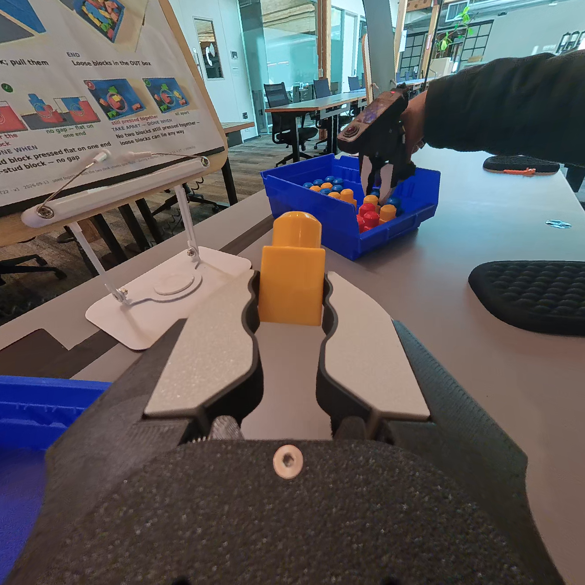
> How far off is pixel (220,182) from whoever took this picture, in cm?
345.7 centimetres
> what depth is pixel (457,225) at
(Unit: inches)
19.3 inches
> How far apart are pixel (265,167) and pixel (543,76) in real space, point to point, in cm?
401.1 centimetres
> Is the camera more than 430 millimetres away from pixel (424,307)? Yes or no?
no
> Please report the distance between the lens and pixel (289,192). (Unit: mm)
470 millimetres
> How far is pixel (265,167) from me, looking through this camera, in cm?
385.8 centimetres
